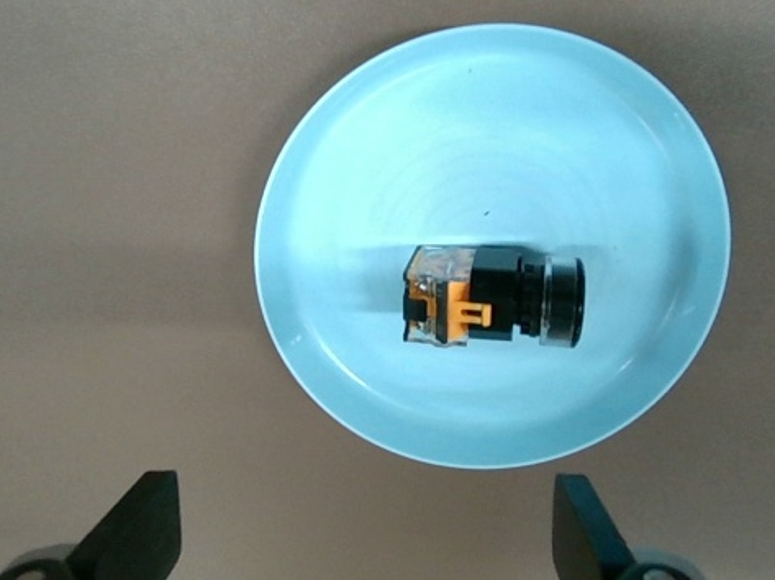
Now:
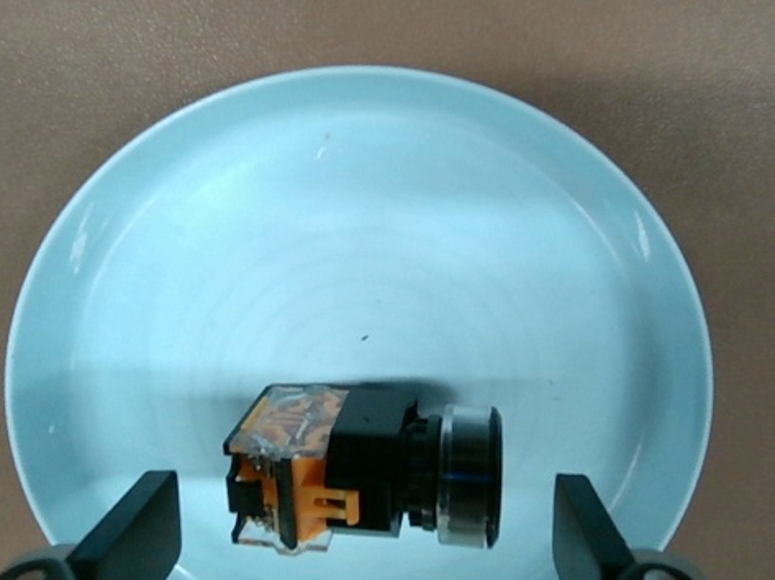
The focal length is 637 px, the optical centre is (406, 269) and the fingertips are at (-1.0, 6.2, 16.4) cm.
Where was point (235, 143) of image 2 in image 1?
[407, 76]
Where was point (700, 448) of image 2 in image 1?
[717, 300]
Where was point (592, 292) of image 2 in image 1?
[648, 184]
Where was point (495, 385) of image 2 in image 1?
[575, 249]
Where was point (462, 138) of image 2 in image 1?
[563, 72]
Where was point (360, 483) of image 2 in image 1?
[492, 299]
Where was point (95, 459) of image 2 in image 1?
[303, 294]
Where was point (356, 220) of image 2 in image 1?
[484, 130]
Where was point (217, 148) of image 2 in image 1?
[395, 79]
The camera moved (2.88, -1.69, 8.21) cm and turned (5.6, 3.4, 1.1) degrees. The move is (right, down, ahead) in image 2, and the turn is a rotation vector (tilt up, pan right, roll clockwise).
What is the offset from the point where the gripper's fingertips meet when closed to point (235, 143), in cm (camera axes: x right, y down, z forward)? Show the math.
Match in image 1: (407, 76)
Lens distortion: small
Corrected for the turn = (407, 76) rotated by (-5.6, -3.4, -1.1) degrees = (367, 142)
Disparity in x = 367 - 235 = 132 px
Pixels from centre = 367 - 406 = -39 px
Depth = (focal length * move right - pixels from centre * move ahead) / disparity = (637 * 2.88 - (-39) * 8.21) / 132 = (1834.56 - (-320.19)) / 132 = 2154.75 / 132 = 16.3 cm
Right of the camera = (x - centre x) * depth / focal length = (235 - 406) * 16.3 / 637 = -4.4 cm
Down from the camera = (y - centre y) * depth / focal length = (143 - 269) * 16.3 / 637 = -3.2 cm
From the fingertips = (right, down, depth) - fingertips = (-4.4, -3.2, 16.3) - (-1.0, 6.2, 16.4) = (-3.4, -9.4, -0.1) cm
Is that point where the fingertips would close? no
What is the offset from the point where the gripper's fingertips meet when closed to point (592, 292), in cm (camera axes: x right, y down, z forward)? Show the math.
Match in image 1: (648, 184)
Lens distortion: small
Corrected for the turn = (648, 184) rotated by (-5.6, -3.4, -1.1) degrees = (603, 244)
Disparity in y = 244 - 292 = -48 px
Pixels from centre = 244 - 269 = -25 px
Depth = (focal length * move down - pixels from centre * move ahead) / disparity = (637 * (-1.69) - (-25) * 8.21) / (-48) = (-1076.53 - (-205.25)) / (-48) = -871.28 / (-48) = 18.2 cm
Right of the camera = (x - centre x) * depth / focal length = (592 - 406) * 18.2 / 637 = 5.3 cm
Down from the camera = (y - centre y) * depth / focal length = (292 - 269) * 18.2 / 637 = 0.7 cm
From the fingertips = (right, down, depth) - fingertips = (5.3, 0.7, 18.2) - (-1.0, 6.2, 16.4) = (6.3, -5.5, 1.8) cm
Is that point where the fingertips would close? no
